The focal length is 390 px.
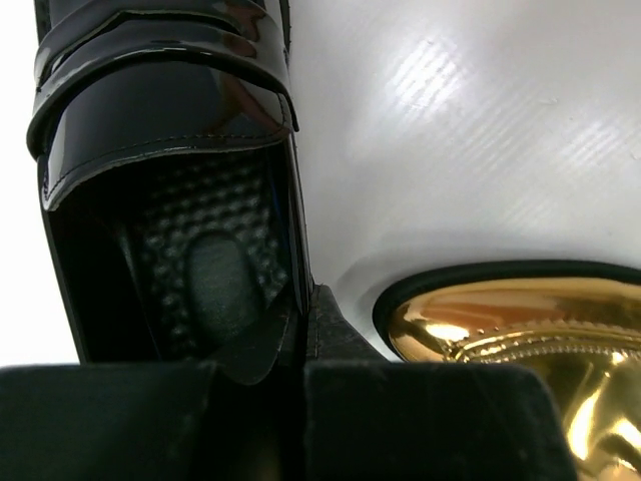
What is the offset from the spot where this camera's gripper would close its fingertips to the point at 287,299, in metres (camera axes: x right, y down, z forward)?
(-0.005, 0.000, -0.030)

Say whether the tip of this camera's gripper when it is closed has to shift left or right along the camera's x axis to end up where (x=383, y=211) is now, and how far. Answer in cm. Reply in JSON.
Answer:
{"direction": "right", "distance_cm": 3.5}

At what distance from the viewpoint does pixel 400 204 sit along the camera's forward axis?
0.191 m

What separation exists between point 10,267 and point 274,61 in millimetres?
224

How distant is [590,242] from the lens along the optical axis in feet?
0.596

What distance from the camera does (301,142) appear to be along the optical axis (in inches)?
7.53

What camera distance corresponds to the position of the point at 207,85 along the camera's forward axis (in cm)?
9.8

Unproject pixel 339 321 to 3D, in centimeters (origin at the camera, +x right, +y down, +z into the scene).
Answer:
(0.4, 1.9, 10.0)

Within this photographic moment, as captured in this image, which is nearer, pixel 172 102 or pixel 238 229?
pixel 172 102

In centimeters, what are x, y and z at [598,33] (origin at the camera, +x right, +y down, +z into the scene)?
(11.5, -8.9, 16.2)

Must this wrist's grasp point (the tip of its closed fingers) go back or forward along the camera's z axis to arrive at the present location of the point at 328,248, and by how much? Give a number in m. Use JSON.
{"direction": "forward", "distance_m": 0.052}

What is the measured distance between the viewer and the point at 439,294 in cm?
16.0

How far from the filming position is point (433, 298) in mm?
160

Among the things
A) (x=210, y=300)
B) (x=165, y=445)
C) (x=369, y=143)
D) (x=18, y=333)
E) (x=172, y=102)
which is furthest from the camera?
(x=18, y=333)

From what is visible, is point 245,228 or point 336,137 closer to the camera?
point 245,228

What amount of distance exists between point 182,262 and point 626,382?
17.7 centimetres

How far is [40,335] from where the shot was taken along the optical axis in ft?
0.801

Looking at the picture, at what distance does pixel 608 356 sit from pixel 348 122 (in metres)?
0.143

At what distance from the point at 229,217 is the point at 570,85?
0.514 feet

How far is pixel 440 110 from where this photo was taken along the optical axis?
178mm

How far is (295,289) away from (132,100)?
7.0cm

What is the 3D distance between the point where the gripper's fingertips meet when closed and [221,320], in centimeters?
4.0

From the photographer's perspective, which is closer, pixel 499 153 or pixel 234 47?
pixel 234 47

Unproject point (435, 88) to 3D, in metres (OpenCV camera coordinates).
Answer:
(0.051, -0.071, 0.176)

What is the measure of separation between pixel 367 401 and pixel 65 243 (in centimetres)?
13.1

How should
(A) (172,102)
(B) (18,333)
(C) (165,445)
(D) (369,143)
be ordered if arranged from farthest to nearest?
(B) (18,333), (D) (369,143), (A) (172,102), (C) (165,445)

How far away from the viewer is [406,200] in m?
0.190
